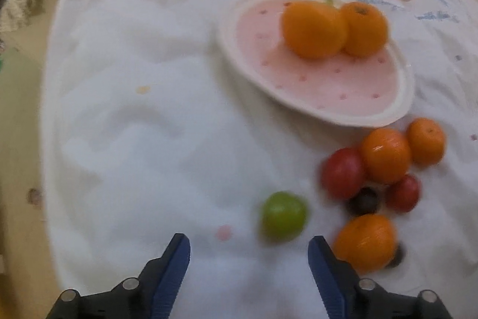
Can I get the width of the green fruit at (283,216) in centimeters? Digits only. 3
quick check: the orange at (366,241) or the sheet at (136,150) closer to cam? orange
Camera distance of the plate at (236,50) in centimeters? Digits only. 16
